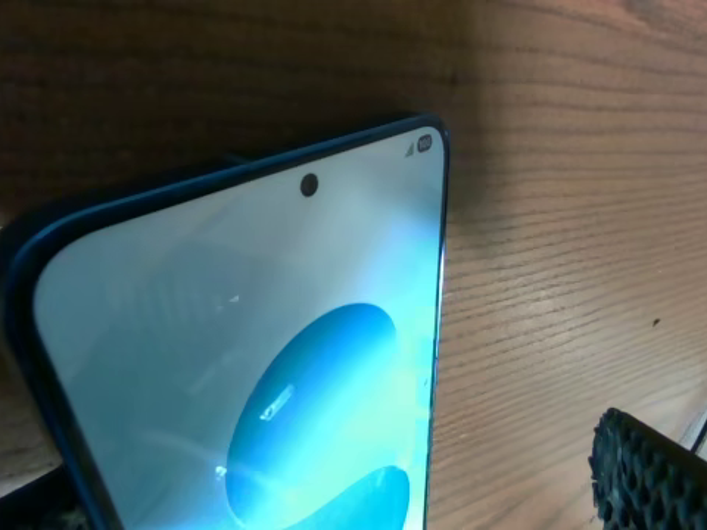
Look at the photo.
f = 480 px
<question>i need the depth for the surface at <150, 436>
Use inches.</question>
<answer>Looks like 3 in.</answer>
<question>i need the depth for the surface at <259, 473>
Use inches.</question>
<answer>Looks like 3 in.</answer>
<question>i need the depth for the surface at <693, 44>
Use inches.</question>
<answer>Looks like 5 in.</answer>
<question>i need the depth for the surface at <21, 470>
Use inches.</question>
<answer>Looks like 3 in.</answer>
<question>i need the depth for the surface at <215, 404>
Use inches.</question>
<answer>Looks like 3 in.</answer>
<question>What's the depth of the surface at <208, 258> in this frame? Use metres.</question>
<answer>0.06 m.</answer>
